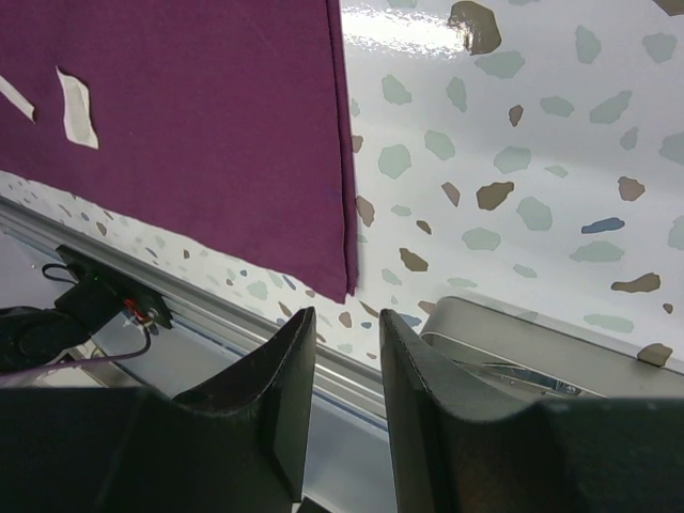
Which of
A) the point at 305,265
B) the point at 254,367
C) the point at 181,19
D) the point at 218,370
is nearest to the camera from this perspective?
the point at 254,367

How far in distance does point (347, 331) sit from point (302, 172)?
14.9 centimetres

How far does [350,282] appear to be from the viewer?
0.28 m

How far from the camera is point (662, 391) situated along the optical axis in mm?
33

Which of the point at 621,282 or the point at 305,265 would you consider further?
the point at 305,265

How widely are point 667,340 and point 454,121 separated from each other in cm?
14.3

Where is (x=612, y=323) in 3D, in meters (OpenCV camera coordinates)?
(0.128, 0.029, 0.203)

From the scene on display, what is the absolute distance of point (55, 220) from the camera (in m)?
0.55

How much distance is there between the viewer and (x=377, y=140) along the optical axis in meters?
0.20

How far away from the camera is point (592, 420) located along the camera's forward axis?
32 millimetres

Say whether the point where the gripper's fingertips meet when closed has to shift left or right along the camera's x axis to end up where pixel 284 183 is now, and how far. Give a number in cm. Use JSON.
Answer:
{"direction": "left", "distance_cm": 3.8}

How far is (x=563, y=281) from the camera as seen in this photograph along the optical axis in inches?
7.95

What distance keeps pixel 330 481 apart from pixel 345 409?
0.31m

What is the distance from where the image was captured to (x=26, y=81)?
0.33m

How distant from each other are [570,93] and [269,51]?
5.21 inches

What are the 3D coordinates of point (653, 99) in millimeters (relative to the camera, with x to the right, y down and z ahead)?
(100, -54, 137)

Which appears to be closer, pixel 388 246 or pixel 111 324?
pixel 388 246

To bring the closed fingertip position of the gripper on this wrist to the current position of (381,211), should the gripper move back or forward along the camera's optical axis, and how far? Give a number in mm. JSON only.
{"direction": "forward", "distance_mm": 83}

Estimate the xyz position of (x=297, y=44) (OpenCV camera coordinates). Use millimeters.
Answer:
(-24, -98, 188)

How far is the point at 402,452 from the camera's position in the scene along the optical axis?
82 mm

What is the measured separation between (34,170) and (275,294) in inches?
11.98

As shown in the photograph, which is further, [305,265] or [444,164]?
[305,265]

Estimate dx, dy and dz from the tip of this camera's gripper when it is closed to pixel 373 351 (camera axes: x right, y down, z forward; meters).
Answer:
(0.020, 0.053, 0.189)

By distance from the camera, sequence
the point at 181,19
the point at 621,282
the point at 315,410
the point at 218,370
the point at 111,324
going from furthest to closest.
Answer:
the point at 111,324
the point at 218,370
the point at 315,410
the point at 181,19
the point at 621,282

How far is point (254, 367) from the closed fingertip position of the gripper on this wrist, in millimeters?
63

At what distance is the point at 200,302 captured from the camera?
463 millimetres

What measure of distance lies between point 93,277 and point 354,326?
0.40 meters
